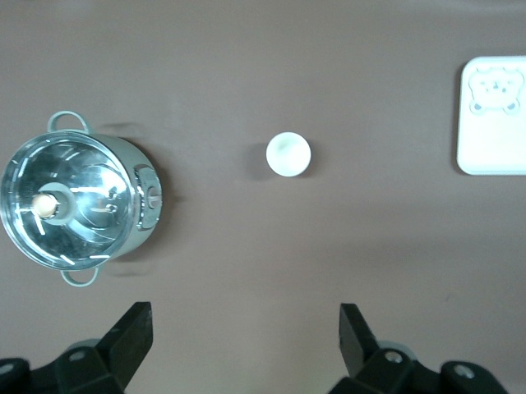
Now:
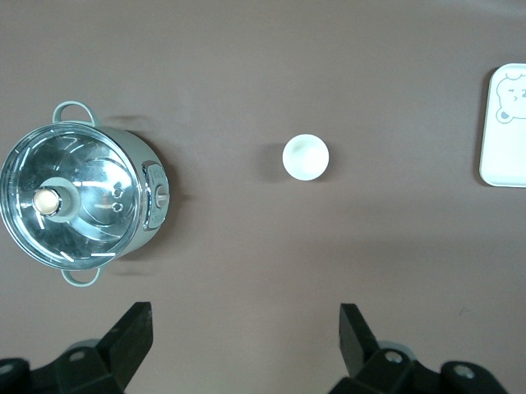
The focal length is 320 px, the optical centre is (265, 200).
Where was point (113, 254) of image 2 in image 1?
[110, 255]
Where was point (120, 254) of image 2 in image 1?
[116, 255]
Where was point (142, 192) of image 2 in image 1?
[135, 195]
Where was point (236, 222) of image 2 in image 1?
[227, 220]
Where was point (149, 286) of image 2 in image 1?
[147, 285]
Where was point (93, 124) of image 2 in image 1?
[86, 132]
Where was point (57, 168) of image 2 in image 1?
[55, 175]
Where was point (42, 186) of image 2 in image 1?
[40, 191]
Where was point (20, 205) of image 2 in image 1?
[20, 211]
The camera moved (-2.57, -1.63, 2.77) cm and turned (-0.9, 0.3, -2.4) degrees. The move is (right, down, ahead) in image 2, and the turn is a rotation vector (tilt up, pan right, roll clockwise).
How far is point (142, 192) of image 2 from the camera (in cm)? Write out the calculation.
In image 1: (135, 195)
Lens distortion: small
Without the rotation = (135, 195) rotated by (0.9, -0.3, 2.4) degrees = (133, 184)
Shift in x = 133 - 142 = -9 px, too small to triangulate
Estimated depth ≈ 50.9 cm
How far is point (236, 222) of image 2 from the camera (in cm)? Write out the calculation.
In image 1: (227, 220)
Lens distortion: small
Without the rotation = (227, 220) rotated by (0.9, -0.3, 2.4) degrees = (225, 213)
Shift in x = 225 - 236 = -11 px
Pixels from centre = 225 - 265 = -40 px
Depth = (focal length * move right - pixels from centre * move ahead) / shift = (320 * (-2.57) - (-40) * 2.77) / (-11) = (-822.4 - (-110.8)) / (-11) = -711.6 / (-11) = 64.7 cm
